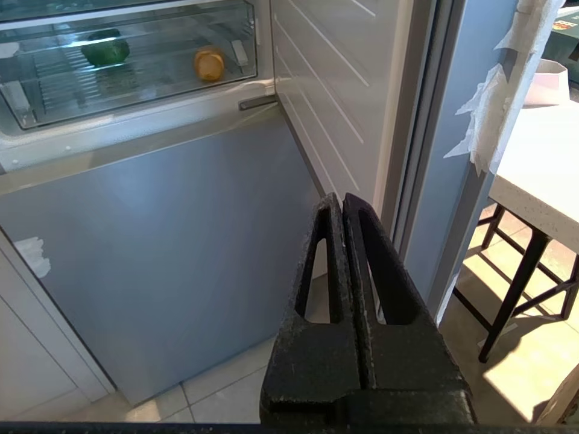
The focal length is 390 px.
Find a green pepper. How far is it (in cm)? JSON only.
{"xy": [104, 53], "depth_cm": 68.8}
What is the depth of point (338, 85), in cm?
41.1
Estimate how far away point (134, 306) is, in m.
0.92
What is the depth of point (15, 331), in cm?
90.1
